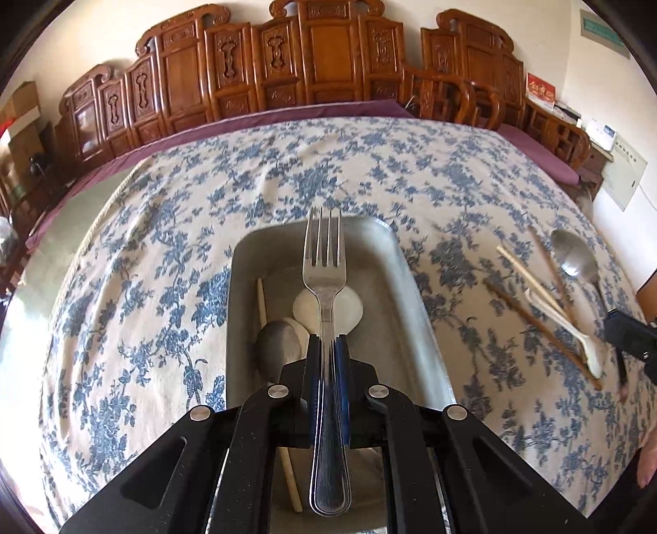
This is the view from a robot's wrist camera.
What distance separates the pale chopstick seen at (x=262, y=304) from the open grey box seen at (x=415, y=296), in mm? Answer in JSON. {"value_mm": 127}
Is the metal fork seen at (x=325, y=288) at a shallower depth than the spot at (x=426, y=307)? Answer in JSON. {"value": true}
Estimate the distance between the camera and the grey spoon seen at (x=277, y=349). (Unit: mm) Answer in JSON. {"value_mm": 173}
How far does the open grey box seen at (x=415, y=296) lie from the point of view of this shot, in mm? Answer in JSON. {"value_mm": 155}
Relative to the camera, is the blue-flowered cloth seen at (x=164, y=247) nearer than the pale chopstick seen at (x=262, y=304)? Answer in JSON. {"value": false}
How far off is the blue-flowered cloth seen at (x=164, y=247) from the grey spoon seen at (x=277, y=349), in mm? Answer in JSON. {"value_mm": 213}
